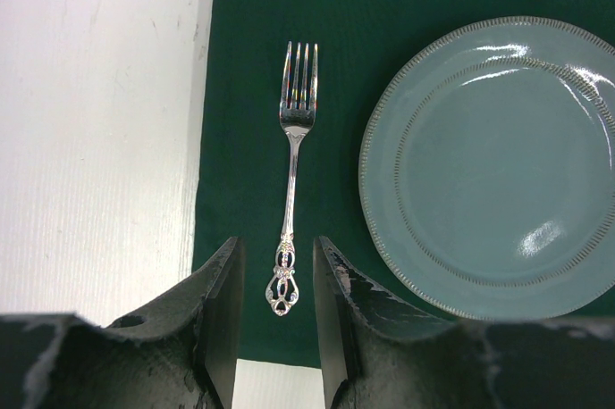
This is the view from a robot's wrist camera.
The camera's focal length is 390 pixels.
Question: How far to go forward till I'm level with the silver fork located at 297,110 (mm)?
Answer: Approx. 154mm

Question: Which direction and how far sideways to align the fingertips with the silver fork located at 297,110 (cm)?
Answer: 1.4cm to the right

